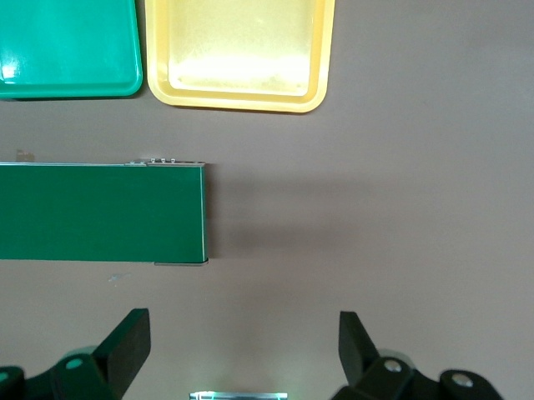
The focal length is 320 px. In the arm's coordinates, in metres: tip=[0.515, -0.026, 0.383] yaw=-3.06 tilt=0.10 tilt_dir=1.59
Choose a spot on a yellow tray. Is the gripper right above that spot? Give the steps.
Yellow tray: pixel (245, 54)
Going straight down, the gripper lands at: (261, 186)
Error right in the image ≈ -0.020 m
Error up in the image ≈ 0.207 m
Image right, in the arm's axes = (cos(yaw), sin(yaw)) = (cos(-3.06), sin(-3.06)) = (-0.997, -0.082)
Image up, in the arm's axes = (-sin(yaw), cos(yaw)) = (0.082, -0.997)
Move = error right * image right + error up * image up = -0.020 * (-0.997, -0.082) + 0.207 * (0.082, -0.997) = (0.037, -0.205) m
New position = tip + move = (0.515, -0.026) + (0.037, -0.205) = (0.552, -0.231) m
Distance to move = sqrt(0.037^2 + (-0.205)^2) = 0.208 m
Lined up (within 0.02 m)? 0.208 >= 0.02, so no
